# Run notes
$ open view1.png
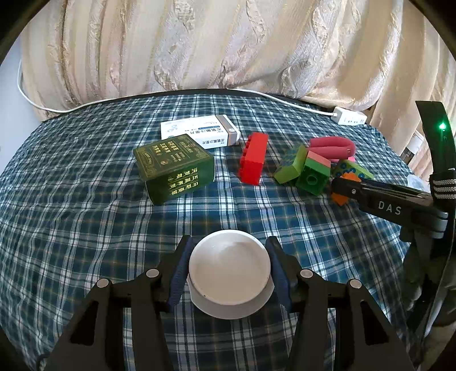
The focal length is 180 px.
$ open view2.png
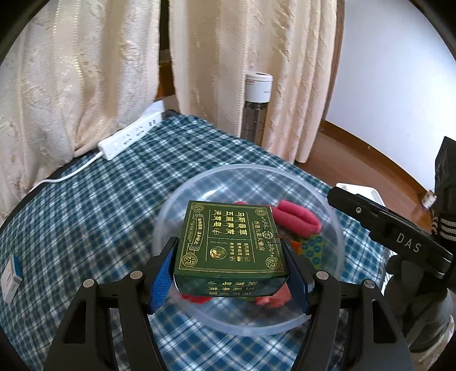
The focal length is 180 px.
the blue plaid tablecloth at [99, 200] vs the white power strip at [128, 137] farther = white power strip
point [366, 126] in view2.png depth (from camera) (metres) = 1.67
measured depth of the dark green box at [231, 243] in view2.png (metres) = 0.10
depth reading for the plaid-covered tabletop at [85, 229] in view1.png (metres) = 0.13
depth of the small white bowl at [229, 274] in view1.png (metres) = 0.09
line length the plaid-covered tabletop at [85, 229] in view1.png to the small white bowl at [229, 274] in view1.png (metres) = 0.14
